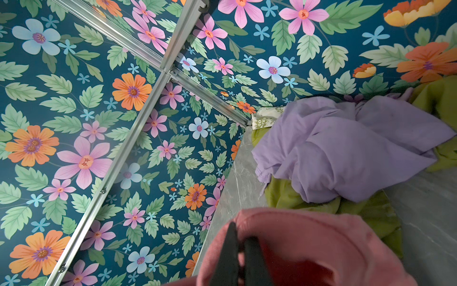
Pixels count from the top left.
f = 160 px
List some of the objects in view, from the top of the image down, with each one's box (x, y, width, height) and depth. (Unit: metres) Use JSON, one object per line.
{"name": "purple cloth", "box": [252, 96, 204, 107], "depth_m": 0.265}
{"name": "olive green cloth", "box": [252, 127, 151, 131], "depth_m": 0.265}

